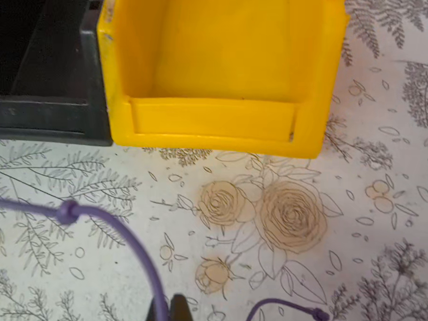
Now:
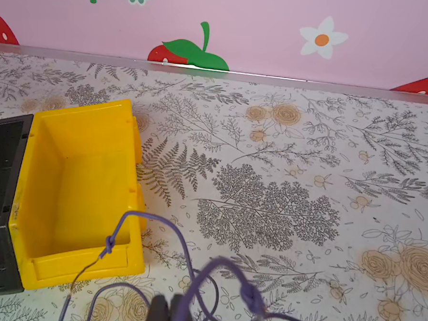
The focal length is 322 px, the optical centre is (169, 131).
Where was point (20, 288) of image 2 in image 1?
[107, 139]
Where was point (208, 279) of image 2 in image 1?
[426, 195]
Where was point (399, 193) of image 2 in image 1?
out of view
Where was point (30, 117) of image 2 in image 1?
out of view
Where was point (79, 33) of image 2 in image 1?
out of view
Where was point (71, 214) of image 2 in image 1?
[182, 54]
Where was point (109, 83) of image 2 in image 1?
out of view
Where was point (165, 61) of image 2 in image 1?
out of view
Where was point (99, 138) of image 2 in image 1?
out of view
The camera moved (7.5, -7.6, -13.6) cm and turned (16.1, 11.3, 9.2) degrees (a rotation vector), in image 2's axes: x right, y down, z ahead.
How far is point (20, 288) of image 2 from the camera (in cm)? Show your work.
In image 1: (107, 139)
Lens distortion: small, but non-square pixels can throw off triangulation
Estimated depth ≈ 31.2 cm
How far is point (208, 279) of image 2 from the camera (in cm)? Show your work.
In image 1: (426, 195)
Lens distortion: small, but non-square pixels can throw off triangulation
Estimated depth ≈ 32.9 cm
